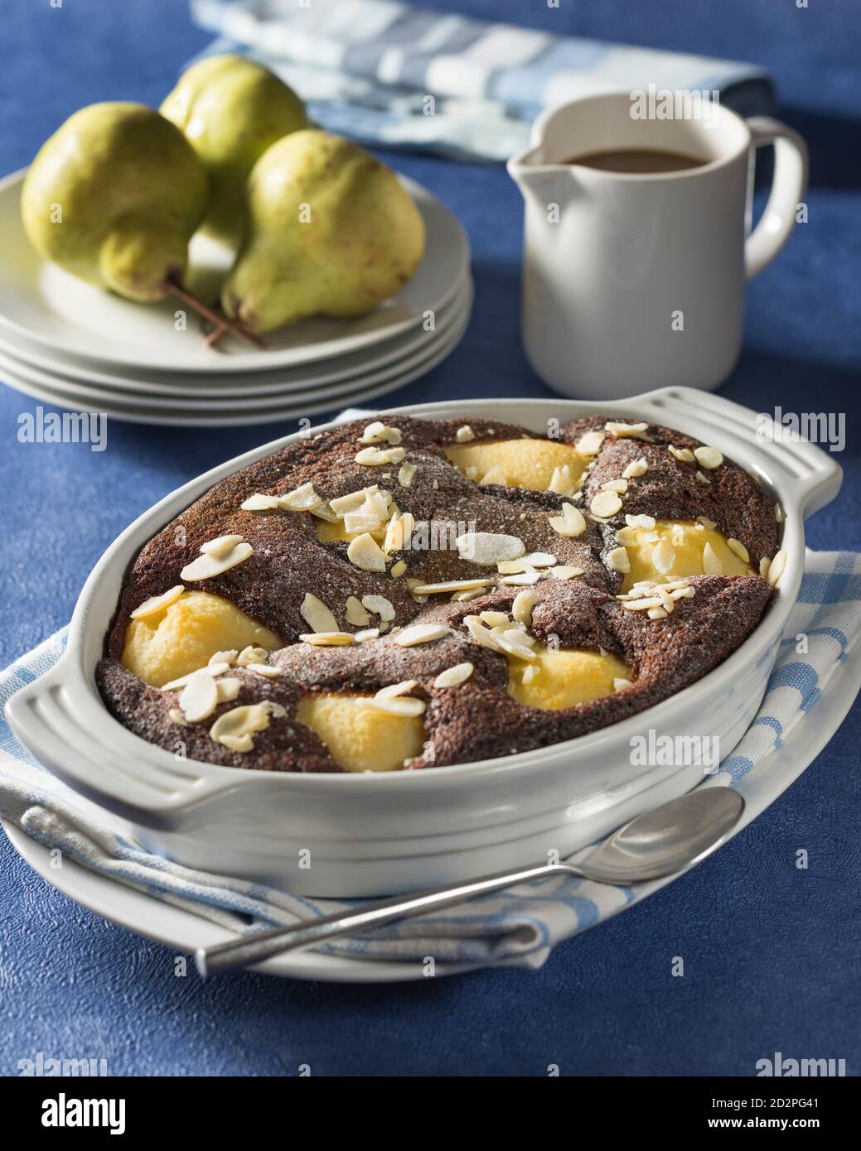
> Estimate, in the real 3D scene, the distance from the chocolate sponge pudding @ x=438, y=595 to the white jug @ x=645, y=244.
A: 10.2 cm B: 20.7 cm C: 14.5 cm D: 7.2 cm
B: 20.7 cm
> Which is nearer to the camera, would you say: the white jug or the chocolate sponge pudding?
A: the chocolate sponge pudding B: the white jug
A: the chocolate sponge pudding
> Is point x=84, y=419 farther from the camera than point x=827, y=190, or is it the other way around?
A: point x=827, y=190 B: point x=84, y=419
A: point x=827, y=190
> What's the depth to the green pear @ x=321, y=233?
A: 44.9 cm B: 25.8 cm C: 78.1 cm D: 14.8 cm
C: 78.1 cm
> How far away from the viewer does point x=33, y=269 sit?
A: 47.1 cm B: 84.3 cm C: 26.3 cm
B: 84.3 cm
> What's the camera depth reading for point x=643, y=724?
A: 28.5 cm B: 102.6 cm C: 54.1 cm
C: 54.1 cm
